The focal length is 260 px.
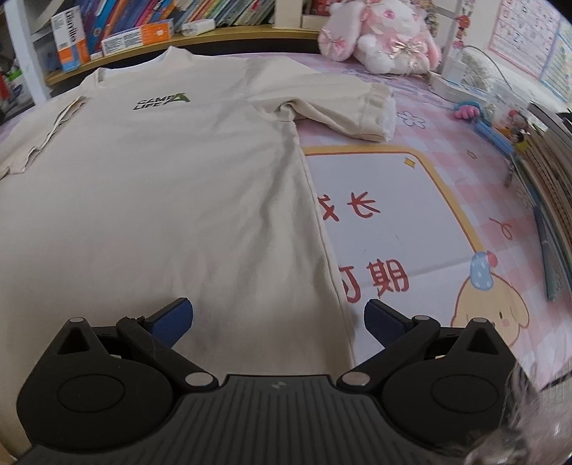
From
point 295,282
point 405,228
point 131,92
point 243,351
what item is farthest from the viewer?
point 131,92

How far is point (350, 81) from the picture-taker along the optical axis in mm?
318

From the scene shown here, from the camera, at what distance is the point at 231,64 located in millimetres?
359

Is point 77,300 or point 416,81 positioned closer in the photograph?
point 77,300

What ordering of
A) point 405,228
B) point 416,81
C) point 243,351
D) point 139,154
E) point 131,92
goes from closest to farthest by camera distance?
point 243,351 → point 405,228 → point 139,154 → point 131,92 → point 416,81

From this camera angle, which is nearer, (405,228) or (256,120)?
(405,228)

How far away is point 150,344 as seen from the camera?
71 mm

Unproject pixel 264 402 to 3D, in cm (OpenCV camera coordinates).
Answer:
(-0.2, 3.4, 5.0)

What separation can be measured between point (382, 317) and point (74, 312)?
191 millimetres

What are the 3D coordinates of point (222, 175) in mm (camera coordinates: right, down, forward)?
(-43, -55, 212)

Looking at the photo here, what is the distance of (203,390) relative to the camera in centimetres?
5.4

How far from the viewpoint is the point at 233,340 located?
14.4cm

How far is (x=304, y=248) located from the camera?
0.176 meters

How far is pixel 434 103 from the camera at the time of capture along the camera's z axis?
13.04 inches

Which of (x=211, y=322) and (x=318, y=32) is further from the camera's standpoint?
(x=318, y=32)

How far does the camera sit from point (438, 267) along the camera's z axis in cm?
17.4

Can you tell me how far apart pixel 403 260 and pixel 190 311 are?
0.478 ft

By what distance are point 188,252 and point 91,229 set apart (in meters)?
0.092

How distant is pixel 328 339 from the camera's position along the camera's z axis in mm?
144

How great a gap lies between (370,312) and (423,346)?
0.181ft

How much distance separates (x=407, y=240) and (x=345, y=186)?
0.067 m

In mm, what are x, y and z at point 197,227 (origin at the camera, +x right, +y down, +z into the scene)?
(-54, -10, 184)

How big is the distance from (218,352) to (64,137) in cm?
34.5
